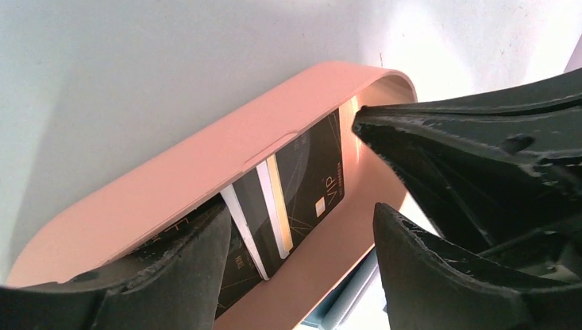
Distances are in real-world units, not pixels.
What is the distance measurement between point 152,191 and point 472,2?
295 millimetres

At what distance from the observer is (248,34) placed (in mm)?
144

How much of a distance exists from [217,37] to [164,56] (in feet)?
0.074

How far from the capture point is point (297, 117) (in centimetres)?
12.6

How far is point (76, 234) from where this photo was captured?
0.101 m

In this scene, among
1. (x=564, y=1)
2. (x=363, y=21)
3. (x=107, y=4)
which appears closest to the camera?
(x=107, y=4)

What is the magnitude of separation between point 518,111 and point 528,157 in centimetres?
2.3

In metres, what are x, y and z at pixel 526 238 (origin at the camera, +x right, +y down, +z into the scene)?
(0.080, 0.025, 0.112)

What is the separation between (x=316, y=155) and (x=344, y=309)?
4.97 inches

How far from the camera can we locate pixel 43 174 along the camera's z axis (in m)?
0.110

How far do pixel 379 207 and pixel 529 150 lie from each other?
0.059 metres

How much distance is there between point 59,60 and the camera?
0.103m

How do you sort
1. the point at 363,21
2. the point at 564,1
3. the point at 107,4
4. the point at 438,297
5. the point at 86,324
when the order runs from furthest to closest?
the point at 564,1
the point at 363,21
the point at 107,4
the point at 438,297
the point at 86,324

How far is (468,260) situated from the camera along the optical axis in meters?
0.083

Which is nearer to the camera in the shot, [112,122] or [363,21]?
[112,122]

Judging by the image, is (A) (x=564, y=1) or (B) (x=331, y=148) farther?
(A) (x=564, y=1)

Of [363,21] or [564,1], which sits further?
[564,1]

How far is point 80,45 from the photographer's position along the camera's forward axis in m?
0.106

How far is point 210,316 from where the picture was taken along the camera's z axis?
11.8 cm

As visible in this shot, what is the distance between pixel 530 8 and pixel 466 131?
38.4 cm

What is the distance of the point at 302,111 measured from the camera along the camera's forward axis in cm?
12.9

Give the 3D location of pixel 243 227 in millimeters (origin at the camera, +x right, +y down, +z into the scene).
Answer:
(-22, 29, 159)

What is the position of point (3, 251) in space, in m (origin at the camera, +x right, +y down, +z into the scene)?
(-0.090, 0.027, 0.109)
